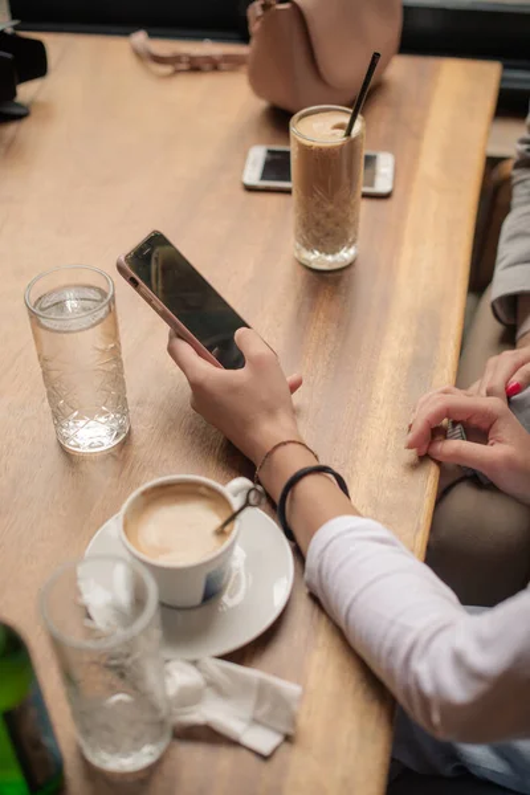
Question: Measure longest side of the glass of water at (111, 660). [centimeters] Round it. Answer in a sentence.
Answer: The maximum extent of the glass of water at (111, 660) is roughly 13 centimeters.

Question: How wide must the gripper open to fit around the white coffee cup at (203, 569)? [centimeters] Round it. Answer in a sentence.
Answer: From the image, the width of the white coffee cup at (203, 569) is estimated at 8 centimeters.

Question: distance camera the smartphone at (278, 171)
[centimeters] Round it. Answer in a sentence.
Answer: The camera sees the smartphone at (278, 171) at a depth of 128 centimeters.

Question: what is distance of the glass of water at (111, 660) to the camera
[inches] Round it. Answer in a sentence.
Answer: In this image, the depth of the glass of water at (111, 660) is roughly 30 inches.

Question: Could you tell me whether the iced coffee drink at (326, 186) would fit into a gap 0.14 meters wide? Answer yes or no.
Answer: Yes.

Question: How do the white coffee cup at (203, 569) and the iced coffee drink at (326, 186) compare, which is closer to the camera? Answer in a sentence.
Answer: The white coffee cup at (203, 569) and the iced coffee drink at (326, 186) differ in depth, and the closer of them is the white coffee cup.

